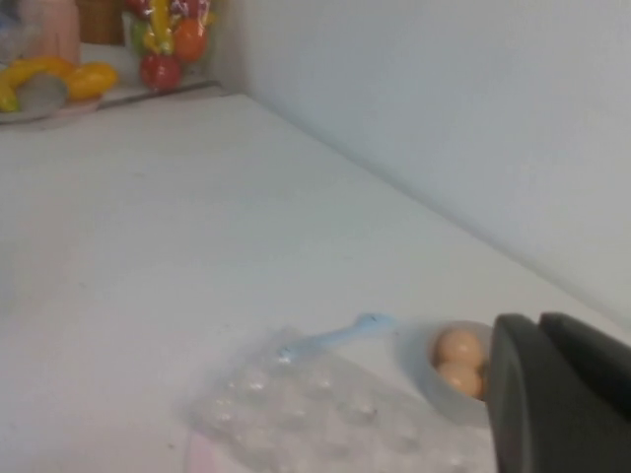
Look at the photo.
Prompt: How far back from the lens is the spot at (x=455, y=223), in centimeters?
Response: The depth is 91.0 centimeters.

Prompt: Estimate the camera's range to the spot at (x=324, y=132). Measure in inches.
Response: Approximately 42.1 inches.

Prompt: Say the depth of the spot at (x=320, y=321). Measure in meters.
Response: About 0.669 meters.

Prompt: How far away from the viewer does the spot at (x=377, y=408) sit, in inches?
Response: Roughly 22.5 inches from the viewpoint.

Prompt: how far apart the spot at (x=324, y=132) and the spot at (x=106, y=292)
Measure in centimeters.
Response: 54.1 centimeters or so.

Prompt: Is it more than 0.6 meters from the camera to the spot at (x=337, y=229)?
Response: yes

